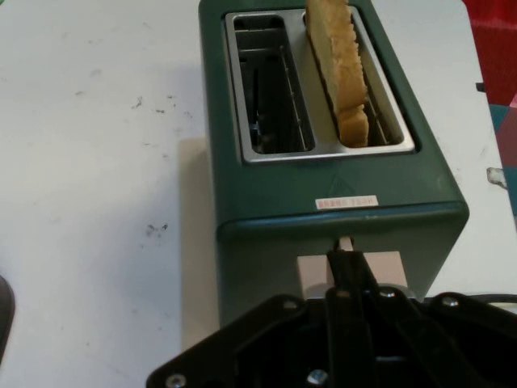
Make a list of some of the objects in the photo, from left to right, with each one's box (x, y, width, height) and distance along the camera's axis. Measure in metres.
1. green toaster: [199, 0, 270, 323]; 0.246 m
2. bread slice: [306, 0, 62, 147]; 0.242 m

